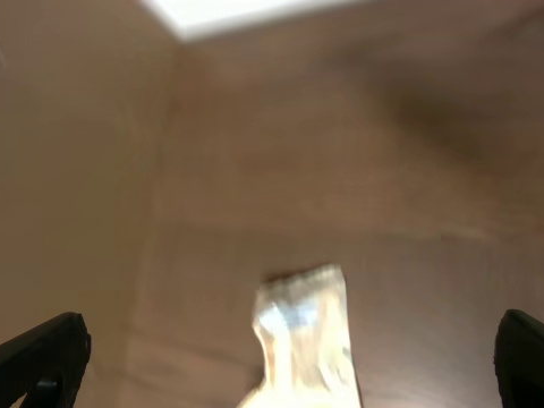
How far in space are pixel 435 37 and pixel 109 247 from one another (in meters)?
0.562

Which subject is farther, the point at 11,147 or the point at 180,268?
the point at 180,268

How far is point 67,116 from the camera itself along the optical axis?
0.514 meters

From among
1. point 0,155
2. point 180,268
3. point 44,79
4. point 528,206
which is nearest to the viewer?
point 528,206

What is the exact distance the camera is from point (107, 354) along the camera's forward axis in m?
0.601

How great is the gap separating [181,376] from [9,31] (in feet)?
1.707

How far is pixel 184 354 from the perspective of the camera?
54.1cm

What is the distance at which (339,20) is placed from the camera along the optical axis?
55.9 centimetres

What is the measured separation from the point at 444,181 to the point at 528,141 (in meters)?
0.096

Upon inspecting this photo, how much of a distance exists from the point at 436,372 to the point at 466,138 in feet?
0.887

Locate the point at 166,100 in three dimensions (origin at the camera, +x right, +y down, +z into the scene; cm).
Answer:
(-19.5, -19.0, 67.1)

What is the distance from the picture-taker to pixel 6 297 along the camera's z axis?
45.2 centimetres

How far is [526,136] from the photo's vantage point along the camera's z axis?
419mm

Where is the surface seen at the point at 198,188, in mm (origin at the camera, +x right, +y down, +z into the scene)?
(-120, -25, 600)

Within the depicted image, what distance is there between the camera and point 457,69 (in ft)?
1.537

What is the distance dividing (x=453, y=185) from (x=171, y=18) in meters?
0.545

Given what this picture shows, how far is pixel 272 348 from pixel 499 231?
28.5 cm

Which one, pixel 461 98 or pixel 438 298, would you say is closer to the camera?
pixel 438 298

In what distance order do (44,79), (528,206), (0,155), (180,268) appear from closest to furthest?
(528,206) → (0,155) → (44,79) → (180,268)

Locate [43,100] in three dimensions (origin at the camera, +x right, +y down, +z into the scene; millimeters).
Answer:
(-310, -141, 488)

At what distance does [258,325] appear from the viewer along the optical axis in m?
0.431

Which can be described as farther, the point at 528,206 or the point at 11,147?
the point at 11,147

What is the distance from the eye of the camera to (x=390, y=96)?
1.632 ft
